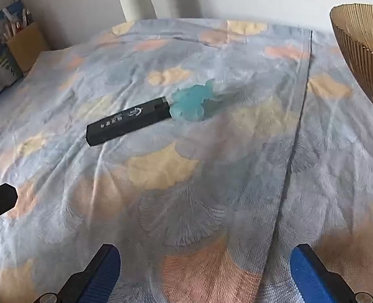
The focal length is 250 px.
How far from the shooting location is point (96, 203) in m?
0.171

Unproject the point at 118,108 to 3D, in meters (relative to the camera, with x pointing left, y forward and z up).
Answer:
(0.072, 0.258, 0.046)

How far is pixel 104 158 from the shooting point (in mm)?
204

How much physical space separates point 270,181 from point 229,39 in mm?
240

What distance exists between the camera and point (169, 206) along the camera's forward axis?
153 millimetres

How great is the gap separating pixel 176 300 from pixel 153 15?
0.382 meters

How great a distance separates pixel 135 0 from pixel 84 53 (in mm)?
147

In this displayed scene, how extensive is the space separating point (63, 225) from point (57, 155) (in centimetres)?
9.0

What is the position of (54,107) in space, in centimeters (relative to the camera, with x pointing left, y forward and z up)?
(18.0, 30.7, 6.4)

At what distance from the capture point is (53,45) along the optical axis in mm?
570

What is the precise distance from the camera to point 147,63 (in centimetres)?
30.5

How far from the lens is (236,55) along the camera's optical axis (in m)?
0.284

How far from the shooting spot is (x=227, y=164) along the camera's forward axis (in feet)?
0.544

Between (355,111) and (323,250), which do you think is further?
(355,111)

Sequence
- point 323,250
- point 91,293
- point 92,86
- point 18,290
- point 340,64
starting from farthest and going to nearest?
point 92,86, point 340,64, point 18,290, point 323,250, point 91,293

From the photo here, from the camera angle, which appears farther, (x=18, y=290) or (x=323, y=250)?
(x=18, y=290)

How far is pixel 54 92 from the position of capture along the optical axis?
0.357m
